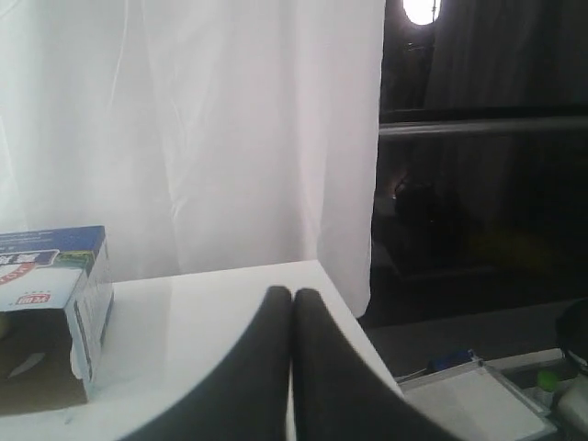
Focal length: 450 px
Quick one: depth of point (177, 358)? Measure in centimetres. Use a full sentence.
Along the camera's viewing axis, point (177, 358) is 61.3 centimeters out.
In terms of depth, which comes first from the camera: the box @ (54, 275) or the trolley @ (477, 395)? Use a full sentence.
For the box @ (54, 275) versus the trolley @ (477, 395), closer to the camera is the box.
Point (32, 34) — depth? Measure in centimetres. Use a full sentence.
The range from the camera to point (32, 34) is 72.3 centimeters.
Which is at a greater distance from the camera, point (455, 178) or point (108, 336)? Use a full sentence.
Ranking point (455, 178) and point (108, 336) by depth, the farther comes out as point (455, 178).
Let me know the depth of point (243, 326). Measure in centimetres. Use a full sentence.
The image puts point (243, 326) at a depth of 68.5 centimeters.
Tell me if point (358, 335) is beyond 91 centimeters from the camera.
Nope.
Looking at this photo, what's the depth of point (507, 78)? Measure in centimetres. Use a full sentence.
The camera is separated from point (507, 78) by 243.7 centimeters.
